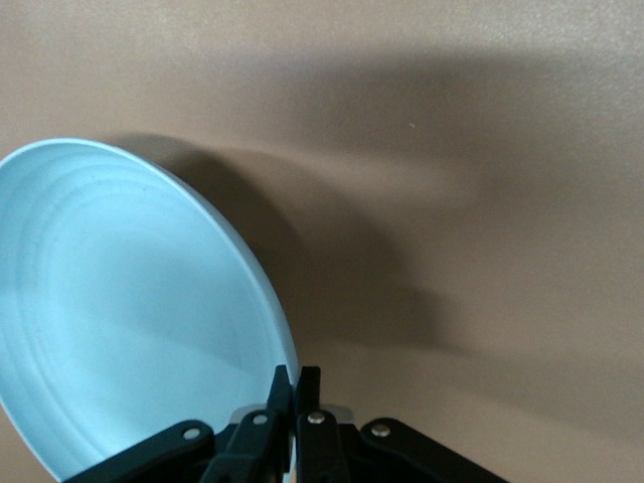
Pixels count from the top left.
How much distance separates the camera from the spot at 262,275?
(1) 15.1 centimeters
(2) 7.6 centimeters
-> (1)
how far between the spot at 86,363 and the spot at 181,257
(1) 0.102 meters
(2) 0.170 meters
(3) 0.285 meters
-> (1)
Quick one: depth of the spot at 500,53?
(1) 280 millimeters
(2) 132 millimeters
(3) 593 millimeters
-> (2)
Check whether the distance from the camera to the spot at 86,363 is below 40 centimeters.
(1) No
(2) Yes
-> (2)
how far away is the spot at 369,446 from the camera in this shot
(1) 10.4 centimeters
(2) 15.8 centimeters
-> (1)
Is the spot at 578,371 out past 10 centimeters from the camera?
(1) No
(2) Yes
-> (2)
